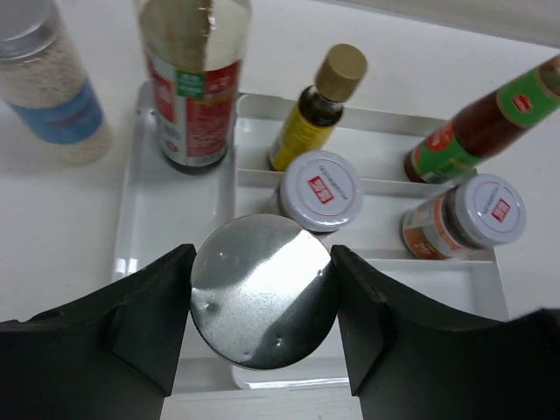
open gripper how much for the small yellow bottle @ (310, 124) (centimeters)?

3.3 cm.

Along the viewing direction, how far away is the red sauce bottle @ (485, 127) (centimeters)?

28.4 cm.

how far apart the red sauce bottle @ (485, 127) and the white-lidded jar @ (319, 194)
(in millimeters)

161 mm.

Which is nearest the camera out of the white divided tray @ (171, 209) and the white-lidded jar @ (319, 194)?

The white-lidded jar.

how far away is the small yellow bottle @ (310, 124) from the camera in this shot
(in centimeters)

25.7 cm.

